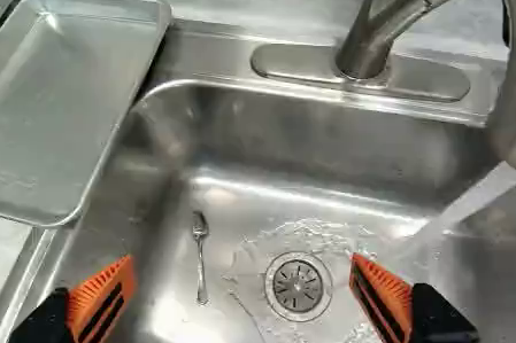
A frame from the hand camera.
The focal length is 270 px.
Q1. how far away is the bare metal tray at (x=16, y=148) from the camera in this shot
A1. That's 300 millimeters.

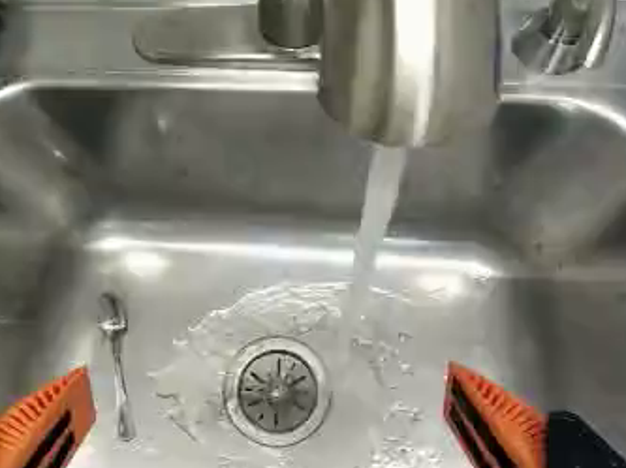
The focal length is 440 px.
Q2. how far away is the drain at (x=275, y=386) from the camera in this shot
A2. That's 456 millimeters.

